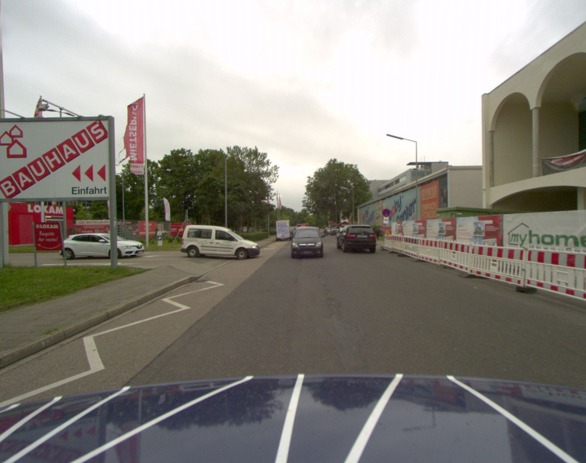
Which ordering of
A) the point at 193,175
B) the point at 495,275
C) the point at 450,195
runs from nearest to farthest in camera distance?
the point at 495,275, the point at 450,195, the point at 193,175

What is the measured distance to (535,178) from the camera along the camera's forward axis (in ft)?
57.5

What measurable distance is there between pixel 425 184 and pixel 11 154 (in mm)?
36072

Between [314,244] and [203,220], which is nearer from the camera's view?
[314,244]

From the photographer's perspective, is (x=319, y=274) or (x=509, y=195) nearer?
(x=319, y=274)

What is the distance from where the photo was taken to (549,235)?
809 cm

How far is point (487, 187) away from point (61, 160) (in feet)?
84.7

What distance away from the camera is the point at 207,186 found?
167ft

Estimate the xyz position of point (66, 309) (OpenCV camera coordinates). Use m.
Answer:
(-4.96, 1.72, 6.57)

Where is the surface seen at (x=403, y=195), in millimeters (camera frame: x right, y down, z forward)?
(16156, -5205, 41776)

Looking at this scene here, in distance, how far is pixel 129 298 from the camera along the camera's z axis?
7.54 meters

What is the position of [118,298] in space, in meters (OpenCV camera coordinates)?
(-4.47, 1.71, 7.61)

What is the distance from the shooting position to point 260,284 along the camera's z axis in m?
8.98

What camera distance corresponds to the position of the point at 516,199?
21.8 m

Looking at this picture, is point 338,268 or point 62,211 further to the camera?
point 62,211

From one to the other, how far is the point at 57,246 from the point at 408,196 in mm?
38524

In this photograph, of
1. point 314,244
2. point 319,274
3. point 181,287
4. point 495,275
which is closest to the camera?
point 495,275

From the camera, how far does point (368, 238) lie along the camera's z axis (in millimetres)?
16060

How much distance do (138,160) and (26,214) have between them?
38.3 feet

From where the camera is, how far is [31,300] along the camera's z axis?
6847mm

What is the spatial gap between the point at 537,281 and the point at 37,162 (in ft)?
51.0

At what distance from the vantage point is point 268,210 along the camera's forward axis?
7382 centimetres

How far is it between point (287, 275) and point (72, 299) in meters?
6.03
